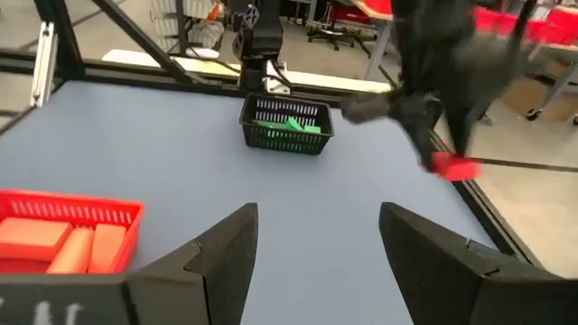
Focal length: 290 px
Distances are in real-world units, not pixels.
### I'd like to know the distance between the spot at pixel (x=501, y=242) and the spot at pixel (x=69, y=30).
About 773 mm

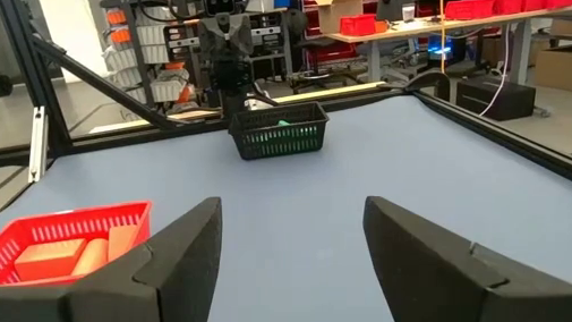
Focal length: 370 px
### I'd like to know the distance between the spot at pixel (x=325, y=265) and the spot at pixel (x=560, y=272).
About 180 mm

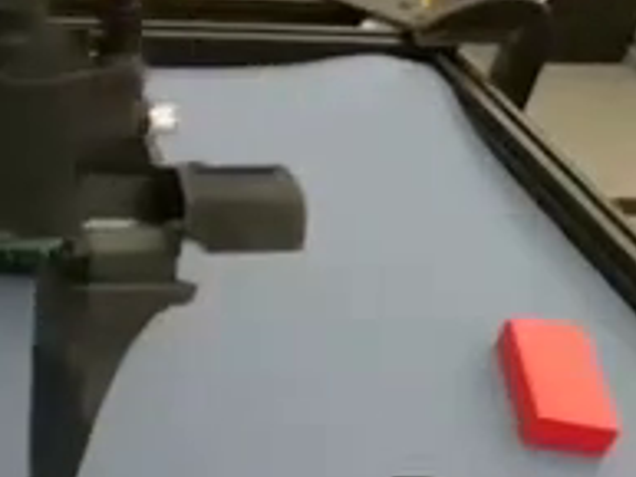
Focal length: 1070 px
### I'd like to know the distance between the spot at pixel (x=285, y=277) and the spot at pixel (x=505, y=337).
About 89 mm

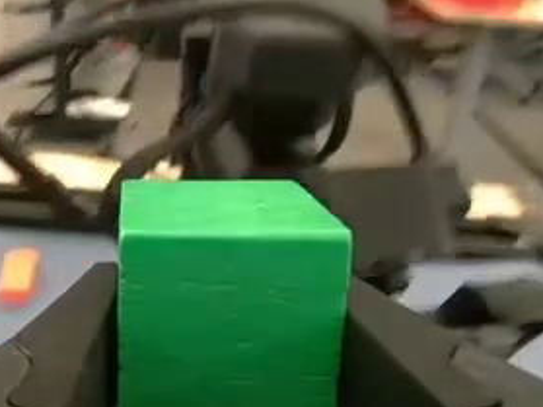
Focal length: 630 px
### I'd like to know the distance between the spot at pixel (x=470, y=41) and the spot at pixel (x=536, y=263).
About 2173 mm

